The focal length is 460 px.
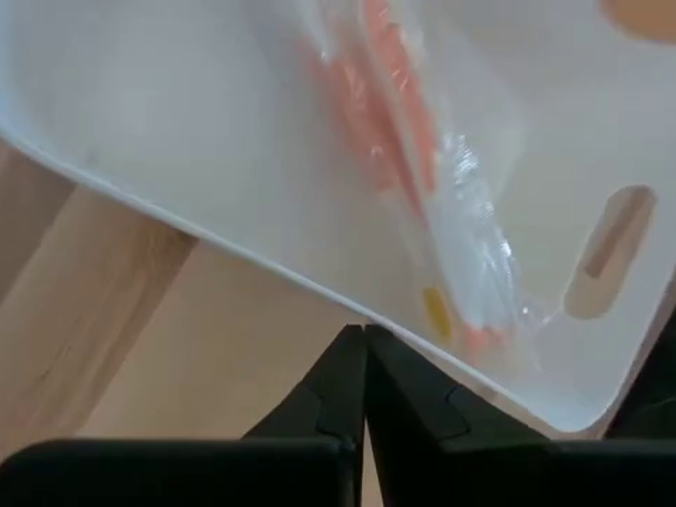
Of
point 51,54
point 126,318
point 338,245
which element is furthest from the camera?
point 338,245

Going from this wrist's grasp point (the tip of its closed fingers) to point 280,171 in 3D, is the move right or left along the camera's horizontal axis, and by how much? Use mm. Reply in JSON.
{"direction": "left", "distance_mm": 30}

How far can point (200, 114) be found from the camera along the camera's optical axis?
0.521 feet

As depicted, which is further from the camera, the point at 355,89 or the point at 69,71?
the point at 355,89

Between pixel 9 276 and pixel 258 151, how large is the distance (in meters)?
0.093

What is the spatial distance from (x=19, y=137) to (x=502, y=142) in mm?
194

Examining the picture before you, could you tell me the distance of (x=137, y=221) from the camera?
15.8cm

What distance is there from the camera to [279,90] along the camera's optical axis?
16.9cm

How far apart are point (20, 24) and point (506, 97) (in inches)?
7.52

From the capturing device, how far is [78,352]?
0.157 metres

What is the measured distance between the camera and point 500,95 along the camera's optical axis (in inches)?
8.36

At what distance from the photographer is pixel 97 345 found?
159mm

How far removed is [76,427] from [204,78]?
13.3 cm

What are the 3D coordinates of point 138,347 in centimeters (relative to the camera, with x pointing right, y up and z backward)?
(-7.4, -3.5, -16.6)

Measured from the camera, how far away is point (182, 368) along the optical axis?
0.175 meters

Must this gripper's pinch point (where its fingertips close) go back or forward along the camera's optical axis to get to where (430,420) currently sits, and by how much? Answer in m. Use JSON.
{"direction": "back", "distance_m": 0.047}

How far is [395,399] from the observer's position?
0.076 meters

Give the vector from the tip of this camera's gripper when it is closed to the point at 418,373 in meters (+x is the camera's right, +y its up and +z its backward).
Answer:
(0.006, 0.000, 0.032)

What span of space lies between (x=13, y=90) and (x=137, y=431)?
4.92 inches

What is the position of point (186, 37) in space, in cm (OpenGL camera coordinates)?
(-5.1, 7.3, -15.3)

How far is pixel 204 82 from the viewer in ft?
0.517

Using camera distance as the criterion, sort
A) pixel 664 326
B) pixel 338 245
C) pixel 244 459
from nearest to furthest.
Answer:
pixel 244 459
pixel 338 245
pixel 664 326

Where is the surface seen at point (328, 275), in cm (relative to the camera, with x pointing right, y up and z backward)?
(-0.4, -0.9, -18.7)

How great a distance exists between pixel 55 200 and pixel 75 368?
0.193 ft

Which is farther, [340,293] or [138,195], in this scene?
[340,293]

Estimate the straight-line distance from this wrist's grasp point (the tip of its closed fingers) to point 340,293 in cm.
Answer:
8.1

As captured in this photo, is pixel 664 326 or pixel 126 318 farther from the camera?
pixel 664 326
